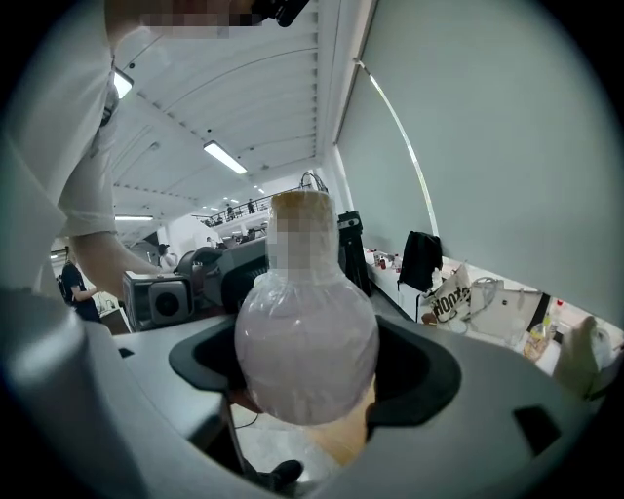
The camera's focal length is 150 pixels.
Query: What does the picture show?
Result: A gripper holds a rounded, plastic-wrapped object with a narrow neck in a large white room with people in the background.
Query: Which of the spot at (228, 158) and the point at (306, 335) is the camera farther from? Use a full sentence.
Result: Of the pair the spot at (228, 158) and the point at (306, 335), the one farther out is the spot at (228, 158).
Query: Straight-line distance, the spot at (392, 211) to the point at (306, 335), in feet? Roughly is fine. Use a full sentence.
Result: Going straight from the spot at (392, 211) to the point at (306, 335) covers 6 ft.
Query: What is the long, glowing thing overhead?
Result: A ceiling light
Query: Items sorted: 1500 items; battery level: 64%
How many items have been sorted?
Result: 1500 items
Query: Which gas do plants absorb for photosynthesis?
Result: Carbon dioxide
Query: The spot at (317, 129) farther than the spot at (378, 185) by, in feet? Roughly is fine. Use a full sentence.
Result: Taking the spot at (378, 185) as the reference, the spot at (317, 129) is farther away by 3 ft.
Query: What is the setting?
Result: A large, bright indoor workspace
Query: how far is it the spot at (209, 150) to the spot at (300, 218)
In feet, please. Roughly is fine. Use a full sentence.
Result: The distance from the spot at (209, 150) to the spot at (300, 218) is 9 ft.
